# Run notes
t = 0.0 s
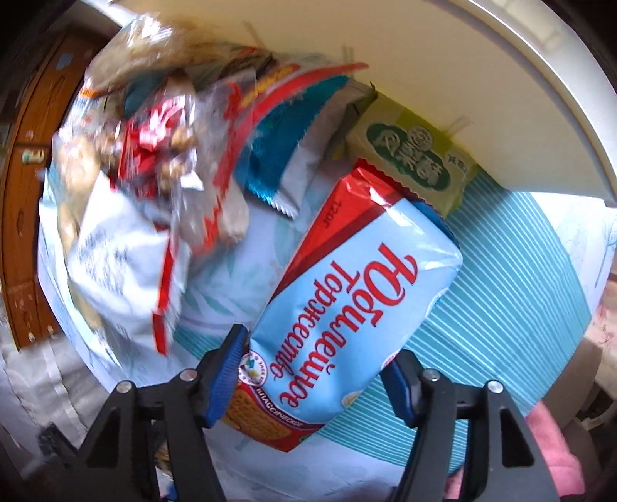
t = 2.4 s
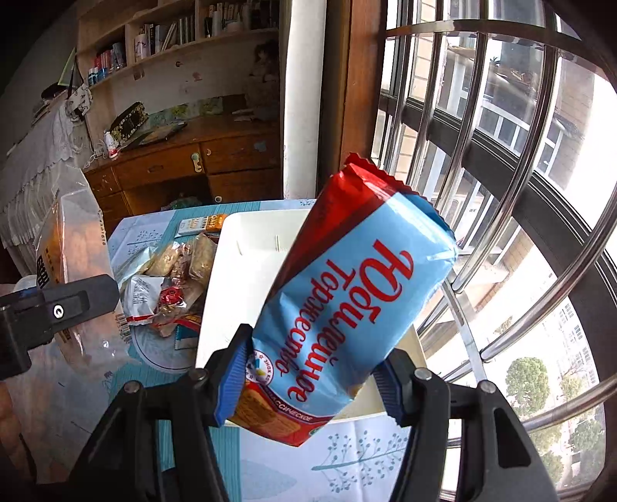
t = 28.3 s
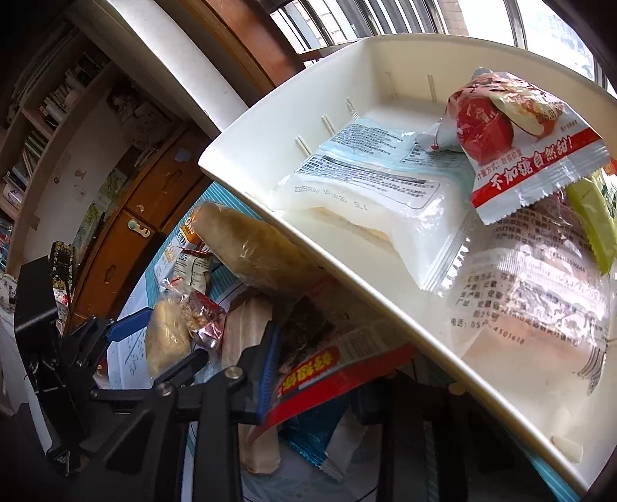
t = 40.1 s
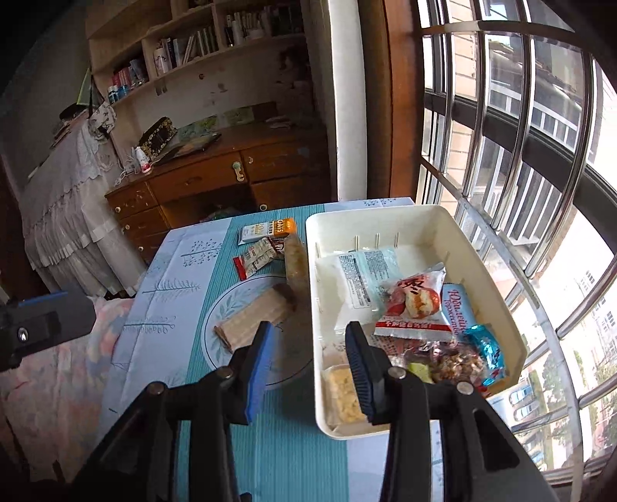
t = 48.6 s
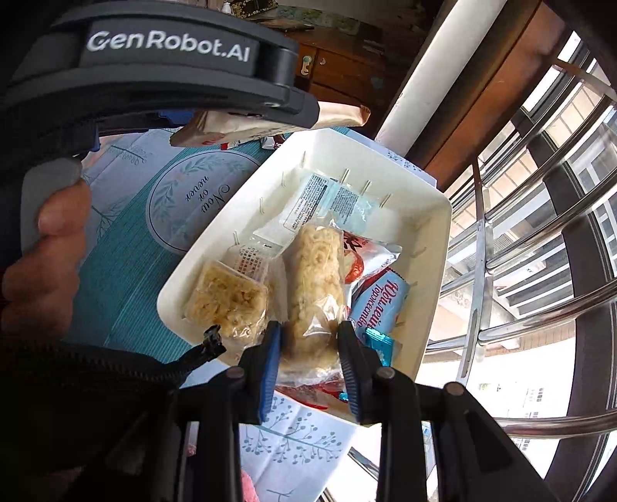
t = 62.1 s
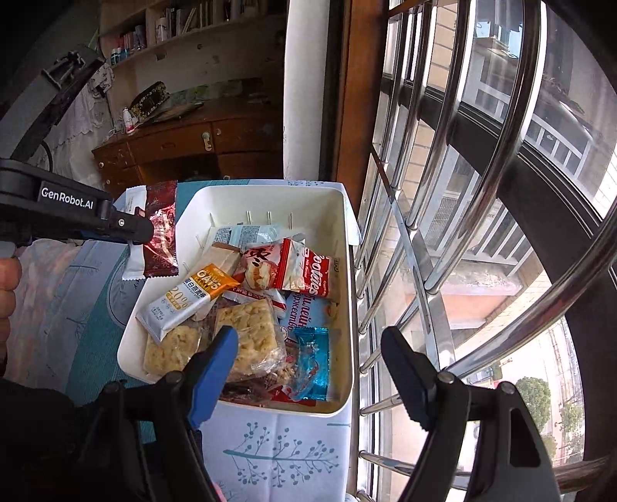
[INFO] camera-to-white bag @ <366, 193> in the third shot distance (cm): 11.8
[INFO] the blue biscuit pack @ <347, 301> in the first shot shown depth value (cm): 7.9
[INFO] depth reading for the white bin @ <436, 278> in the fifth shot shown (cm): 24.7
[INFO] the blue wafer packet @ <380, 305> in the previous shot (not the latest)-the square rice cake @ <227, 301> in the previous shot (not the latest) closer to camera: square rice cake
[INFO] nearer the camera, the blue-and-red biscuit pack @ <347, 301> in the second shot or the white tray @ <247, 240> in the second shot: blue-and-red biscuit pack
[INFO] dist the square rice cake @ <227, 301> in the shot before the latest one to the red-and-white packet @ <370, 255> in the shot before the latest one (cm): 14.6
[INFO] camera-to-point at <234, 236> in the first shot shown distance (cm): 12.5
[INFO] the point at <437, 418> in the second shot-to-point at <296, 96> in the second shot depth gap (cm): 46.9
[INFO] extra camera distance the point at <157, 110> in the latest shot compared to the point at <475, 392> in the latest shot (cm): 97.0
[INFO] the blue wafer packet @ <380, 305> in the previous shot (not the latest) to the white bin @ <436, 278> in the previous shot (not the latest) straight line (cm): 7.5
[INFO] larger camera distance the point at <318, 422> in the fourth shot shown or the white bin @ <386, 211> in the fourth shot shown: white bin @ <386, 211> in the fourth shot shown
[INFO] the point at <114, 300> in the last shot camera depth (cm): 31.3
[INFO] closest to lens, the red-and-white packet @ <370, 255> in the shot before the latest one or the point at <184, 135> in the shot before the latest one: point at <184, 135> in the shot before the latest one
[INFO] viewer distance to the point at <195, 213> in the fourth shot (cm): 132.7
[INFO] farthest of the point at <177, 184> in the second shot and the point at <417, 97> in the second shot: point at <177, 184> in the second shot
